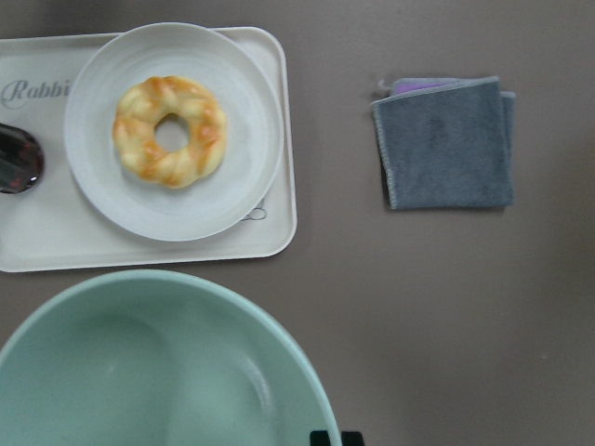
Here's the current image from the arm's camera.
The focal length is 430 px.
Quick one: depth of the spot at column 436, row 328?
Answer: 0.430 m
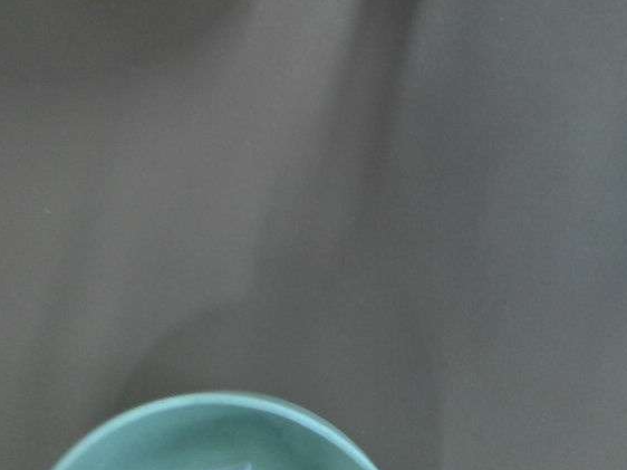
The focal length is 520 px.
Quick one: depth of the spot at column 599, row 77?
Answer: 0.200 m
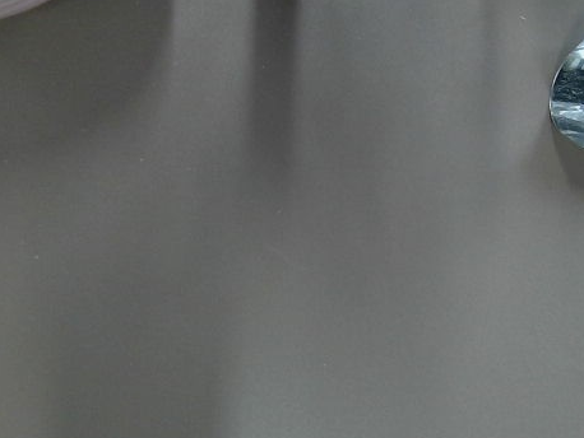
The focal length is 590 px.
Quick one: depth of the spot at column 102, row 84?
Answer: 0.324 m
